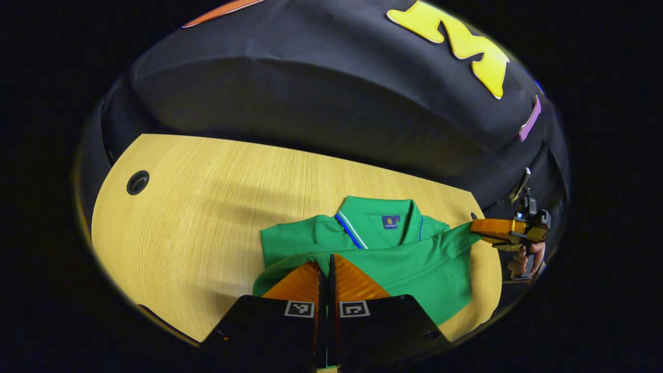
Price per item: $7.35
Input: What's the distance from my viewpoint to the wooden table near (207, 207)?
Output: 156mm
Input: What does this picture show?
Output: A wide-angle view from a gripper shows a green polo shirt lying on a pale wooden table, with a second orange-fingered gripper at the right and dark fabric with a yellow letter M behind.
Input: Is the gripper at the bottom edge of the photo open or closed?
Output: It looks closed, or very nearly so.
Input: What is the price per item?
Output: $7.35
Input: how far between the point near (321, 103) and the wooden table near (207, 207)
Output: 222mm
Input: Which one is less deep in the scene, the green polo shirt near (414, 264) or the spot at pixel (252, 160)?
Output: the green polo shirt near (414, 264)
